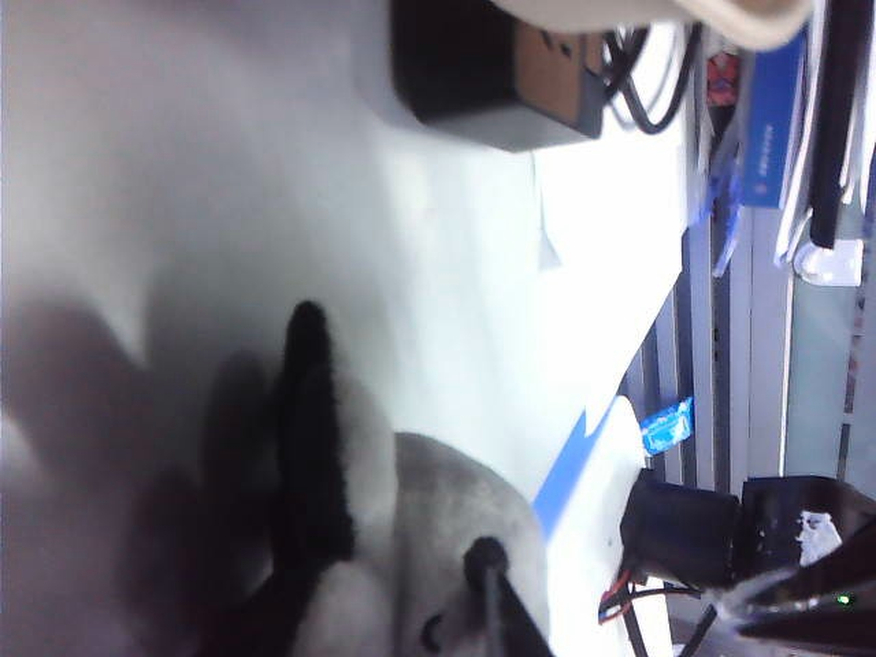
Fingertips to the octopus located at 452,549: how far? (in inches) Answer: approx 0.7 inches
